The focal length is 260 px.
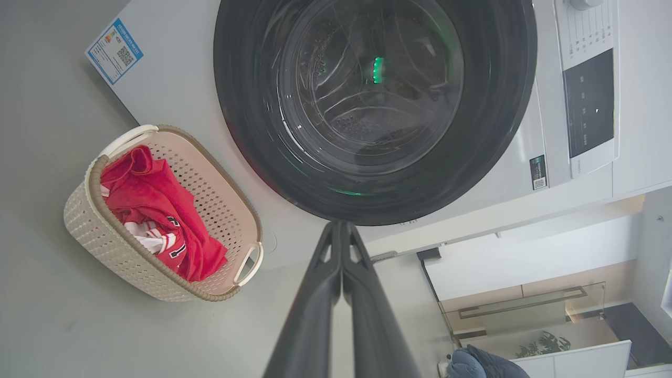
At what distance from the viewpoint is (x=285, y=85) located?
1.416 feet

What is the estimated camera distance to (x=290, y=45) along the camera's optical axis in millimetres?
402

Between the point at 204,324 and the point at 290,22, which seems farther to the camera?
the point at 204,324

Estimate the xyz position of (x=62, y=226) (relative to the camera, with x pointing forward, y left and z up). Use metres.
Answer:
(0.351, 0.399, -0.036)

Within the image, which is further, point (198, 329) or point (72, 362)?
point (198, 329)

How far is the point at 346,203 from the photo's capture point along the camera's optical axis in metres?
0.477

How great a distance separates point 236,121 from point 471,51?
0.375m

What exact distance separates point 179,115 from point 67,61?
0.197 meters

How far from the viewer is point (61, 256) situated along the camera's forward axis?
0.343 metres

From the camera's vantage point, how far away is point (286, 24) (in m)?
0.377

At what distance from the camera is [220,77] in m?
0.397

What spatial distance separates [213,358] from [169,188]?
0.392 metres

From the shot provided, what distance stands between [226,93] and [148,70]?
16.4 cm

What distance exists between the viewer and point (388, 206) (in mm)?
450

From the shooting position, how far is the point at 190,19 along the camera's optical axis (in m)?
0.388

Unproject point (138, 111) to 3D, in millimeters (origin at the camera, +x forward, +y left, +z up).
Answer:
(470, 377, 170)
